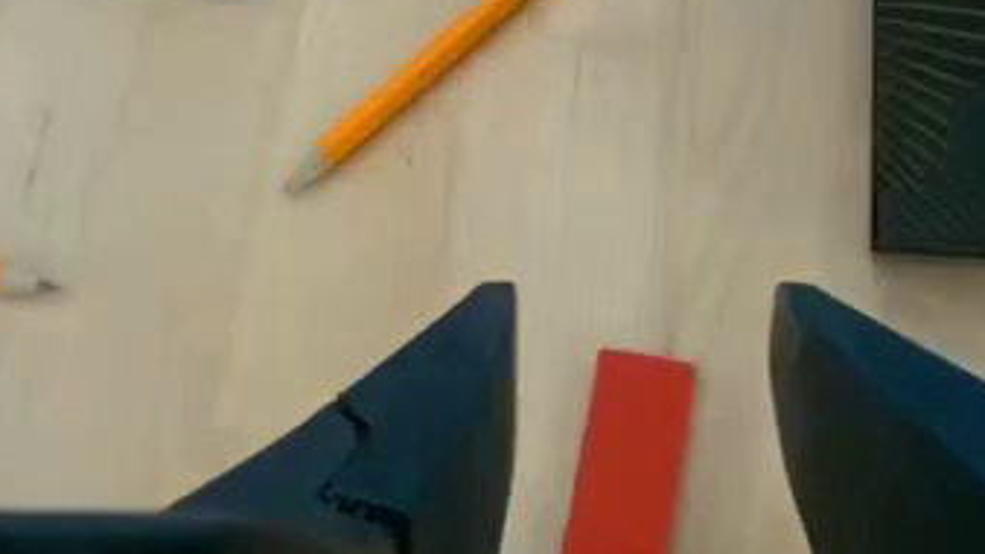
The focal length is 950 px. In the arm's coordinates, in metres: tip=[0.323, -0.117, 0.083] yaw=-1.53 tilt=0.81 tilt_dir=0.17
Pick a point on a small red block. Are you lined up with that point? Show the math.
Small red block: pixel (628, 488)
Where the gripper would land if lowered vertically: (645, 456)
Offset right in the picture ≈ -0.003 m
Offset up in the picture ≈ -0.007 m
Picture right, in the arm's axes = (cos(yaw), sin(yaw)) = (cos(-1.53), sin(-1.53)) = (0.041, -0.999)
Picture up, in the arm's axes = (-sin(yaw), cos(yaw)) = (0.999, 0.041)
Move = offset right · picture right + offset up · picture up = -0.003 · (0.041, -0.999) + (-0.007) · (0.999, 0.041) = (-0.007, 0.003) m
New position = tip + move = (0.323, -0.117) + (-0.007, 0.003) = (0.316, -0.114) m
Distance to move = √((-0.007)² + 0.003²) = 0.008 m
Lined up (within 0.02 m)? 0.008 < 0.02, so yes
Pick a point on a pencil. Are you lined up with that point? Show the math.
Pencil: pixel (453, 42)
Where the gripper would land if lowered vertically: (645, 456)
Offset right in the picture ≈ -0.042 m
Offset up in the picture ≈ 0.100 m
Picture right, in the arm's axes = (cos(yaw), sin(yaw)) = (cos(-1.53), sin(-1.53)) = (0.041, -0.999)
Picture up, in the arm's axes = (-sin(yaw), cos(yaw)) = (0.999, 0.041)
Move = offset right · picture right + offset up · picture up = -0.042 · (0.041, -0.999) + 0.100 · (0.999, 0.041) = (0.098, 0.046) m
New position = tip + move = (0.323, -0.117) + (0.098, 0.046) = (0.421, -0.071) m
Distance to move = √(0.098² + 0.046²) = 0.108 m
Lined up (within 0.02 m)? 0.108 ≥ 0.02, so no
